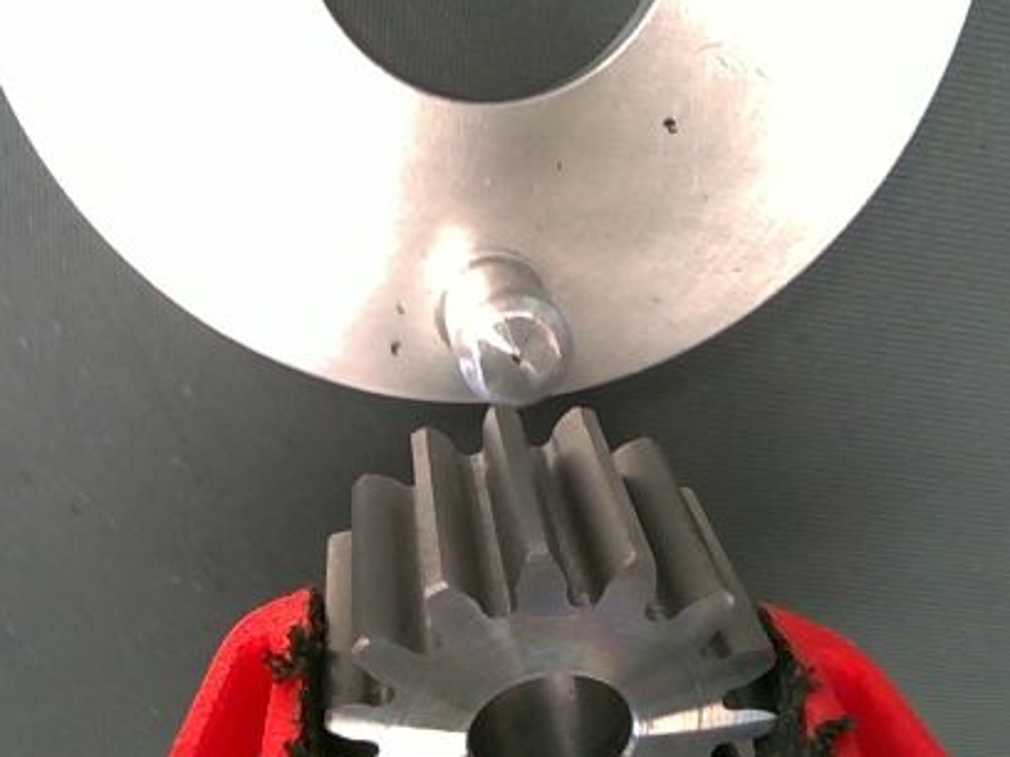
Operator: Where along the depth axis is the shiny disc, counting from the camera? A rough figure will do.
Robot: 0.13 m
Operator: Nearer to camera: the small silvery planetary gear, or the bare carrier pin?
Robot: The small silvery planetary gear
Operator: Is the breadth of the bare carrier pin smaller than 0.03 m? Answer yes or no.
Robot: Yes
